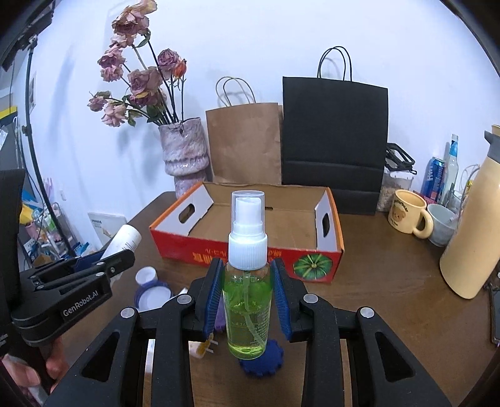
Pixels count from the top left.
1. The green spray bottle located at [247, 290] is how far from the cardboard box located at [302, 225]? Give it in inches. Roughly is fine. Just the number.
13
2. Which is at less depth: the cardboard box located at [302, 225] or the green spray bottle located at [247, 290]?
green spray bottle
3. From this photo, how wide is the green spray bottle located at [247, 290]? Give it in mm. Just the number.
25
